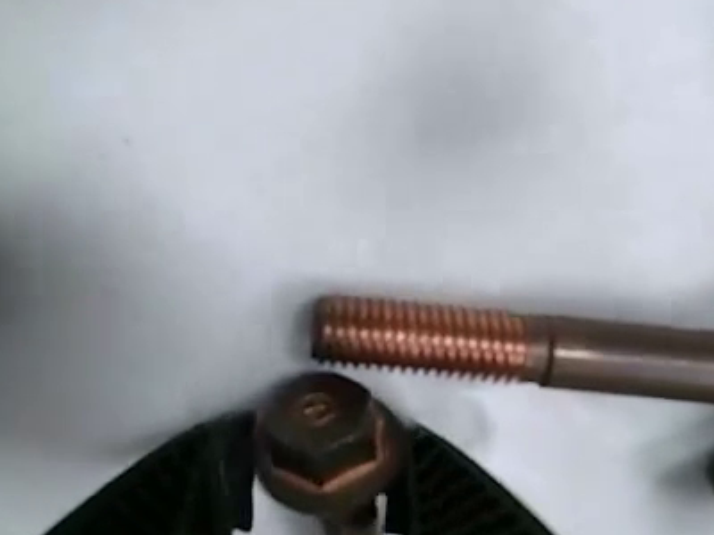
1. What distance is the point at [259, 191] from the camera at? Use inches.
Depth: 4.4 inches.
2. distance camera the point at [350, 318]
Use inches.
4.7 inches or so.
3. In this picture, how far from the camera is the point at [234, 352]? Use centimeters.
The depth is 12.5 centimeters.
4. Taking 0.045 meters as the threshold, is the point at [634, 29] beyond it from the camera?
yes
